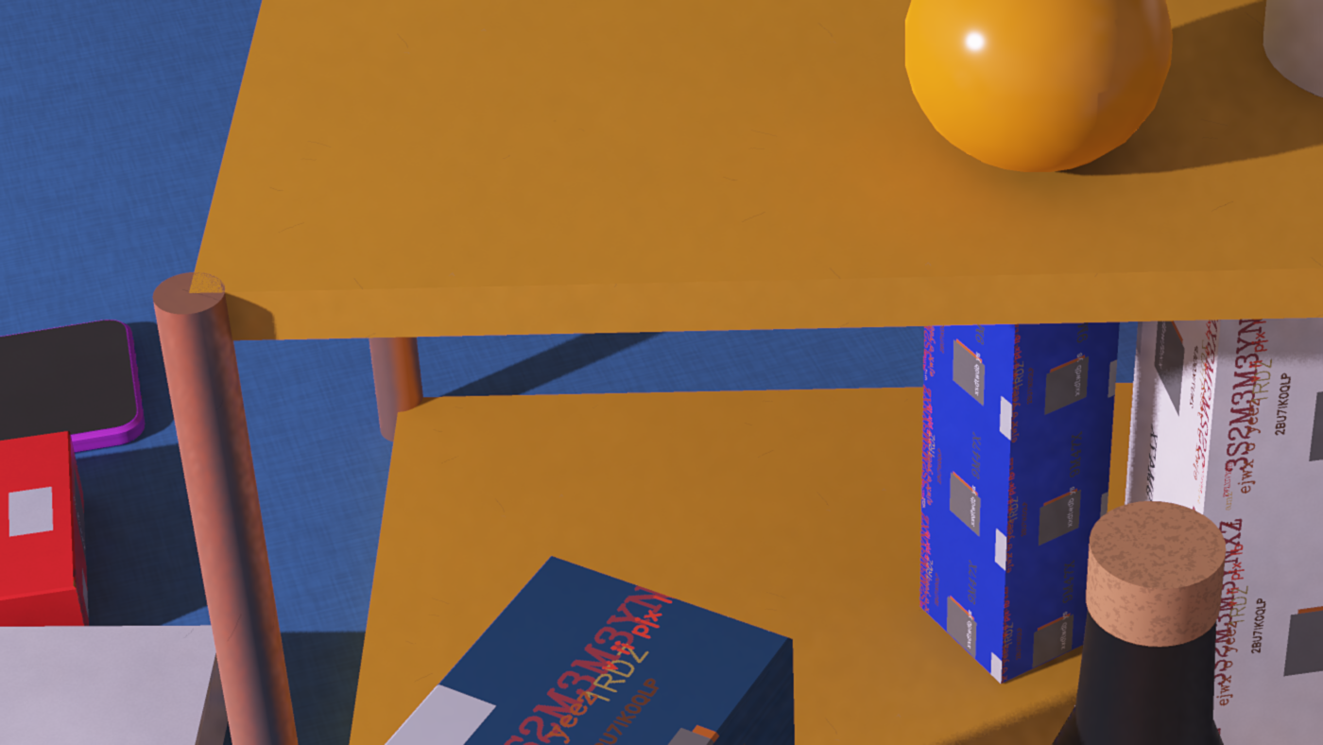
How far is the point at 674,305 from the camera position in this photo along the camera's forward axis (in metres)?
0.69

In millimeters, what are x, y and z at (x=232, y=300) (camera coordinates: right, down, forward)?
(-100, -17, 690)

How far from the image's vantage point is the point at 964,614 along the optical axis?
0.94m

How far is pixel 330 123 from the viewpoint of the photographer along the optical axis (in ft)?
2.45

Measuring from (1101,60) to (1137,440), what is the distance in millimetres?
217

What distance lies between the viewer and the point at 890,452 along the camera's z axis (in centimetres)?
103.1

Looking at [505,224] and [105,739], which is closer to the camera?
[505,224]

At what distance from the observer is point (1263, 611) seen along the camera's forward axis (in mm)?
836

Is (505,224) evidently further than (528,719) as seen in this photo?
Yes

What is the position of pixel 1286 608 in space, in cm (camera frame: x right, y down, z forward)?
(17.7, 6.7, 83.7)

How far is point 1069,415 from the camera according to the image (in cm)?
88.4

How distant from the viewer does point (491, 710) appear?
0.65m

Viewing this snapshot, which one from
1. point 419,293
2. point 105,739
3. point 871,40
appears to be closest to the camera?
point 419,293

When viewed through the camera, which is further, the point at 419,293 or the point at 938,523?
the point at 938,523

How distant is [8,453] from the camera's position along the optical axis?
40.34 inches

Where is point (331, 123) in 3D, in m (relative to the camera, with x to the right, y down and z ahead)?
(-0.083, -0.063, 0.746)

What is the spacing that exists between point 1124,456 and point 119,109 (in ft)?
1.57

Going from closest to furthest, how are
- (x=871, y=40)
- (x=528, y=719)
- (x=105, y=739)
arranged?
(x=528, y=719) < (x=871, y=40) < (x=105, y=739)

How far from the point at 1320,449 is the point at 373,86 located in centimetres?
27.4

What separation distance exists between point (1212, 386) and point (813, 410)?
282 millimetres

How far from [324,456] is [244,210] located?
0.36 metres

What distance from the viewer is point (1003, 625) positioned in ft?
3.02

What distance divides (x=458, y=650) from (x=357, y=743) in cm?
5.1
